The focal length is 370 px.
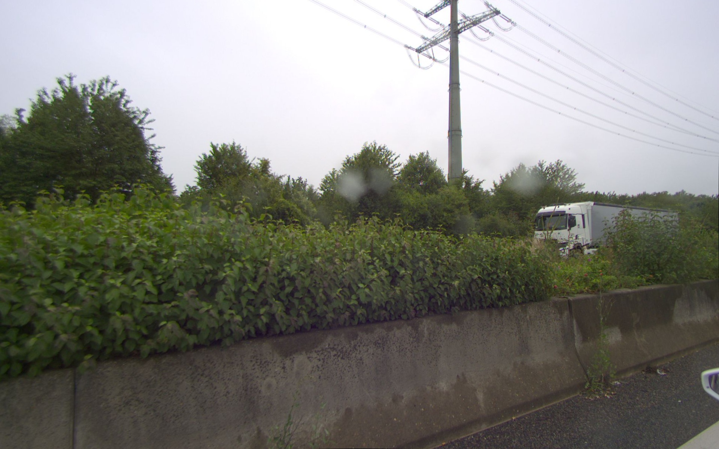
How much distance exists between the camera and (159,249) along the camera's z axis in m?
2.06

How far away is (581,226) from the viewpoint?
82.5 ft

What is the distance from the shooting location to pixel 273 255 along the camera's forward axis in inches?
100

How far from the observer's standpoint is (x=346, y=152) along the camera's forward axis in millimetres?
36941

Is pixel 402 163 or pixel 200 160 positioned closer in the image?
pixel 200 160

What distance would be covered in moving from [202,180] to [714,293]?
99.8ft

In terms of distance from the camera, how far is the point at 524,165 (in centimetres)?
5001

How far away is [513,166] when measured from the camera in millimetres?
45497

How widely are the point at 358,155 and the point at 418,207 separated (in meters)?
6.29

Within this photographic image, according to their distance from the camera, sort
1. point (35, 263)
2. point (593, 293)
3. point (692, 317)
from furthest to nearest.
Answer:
point (692, 317) > point (593, 293) > point (35, 263)

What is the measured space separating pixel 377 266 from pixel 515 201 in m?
45.9

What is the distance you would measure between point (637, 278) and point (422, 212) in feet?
83.2

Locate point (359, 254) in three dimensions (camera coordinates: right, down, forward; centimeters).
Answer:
(-2, 21, 289)

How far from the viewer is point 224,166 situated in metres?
31.3

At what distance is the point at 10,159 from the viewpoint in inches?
919

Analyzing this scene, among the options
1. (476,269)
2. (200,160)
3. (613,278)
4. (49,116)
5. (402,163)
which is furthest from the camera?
(402,163)

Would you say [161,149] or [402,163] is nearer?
[161,149]

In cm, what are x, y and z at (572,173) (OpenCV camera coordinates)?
(2223, -546, 3906)

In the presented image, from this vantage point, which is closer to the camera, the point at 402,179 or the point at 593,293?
the point at 593,293

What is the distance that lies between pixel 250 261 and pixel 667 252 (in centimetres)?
588

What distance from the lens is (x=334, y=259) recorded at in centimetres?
269

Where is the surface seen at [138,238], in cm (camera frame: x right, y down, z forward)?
(-135, 7, 223)

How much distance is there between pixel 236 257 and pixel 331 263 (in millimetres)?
740
